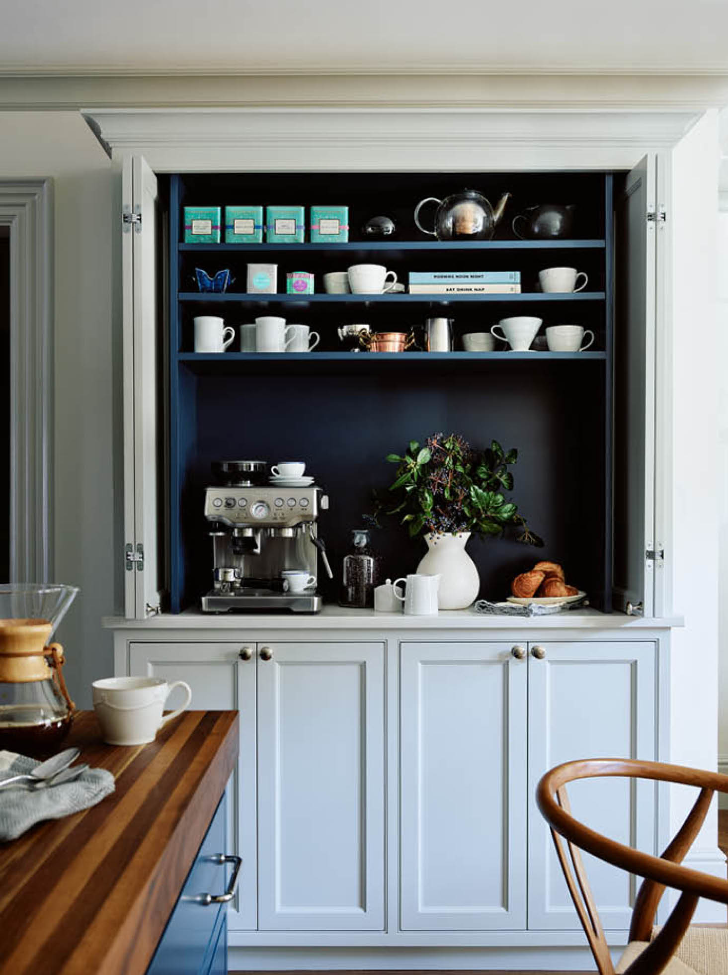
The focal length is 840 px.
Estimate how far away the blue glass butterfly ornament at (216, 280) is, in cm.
253.3
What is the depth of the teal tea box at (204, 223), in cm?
248.8
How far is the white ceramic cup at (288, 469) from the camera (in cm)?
260.9
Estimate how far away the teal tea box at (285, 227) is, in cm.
250.8
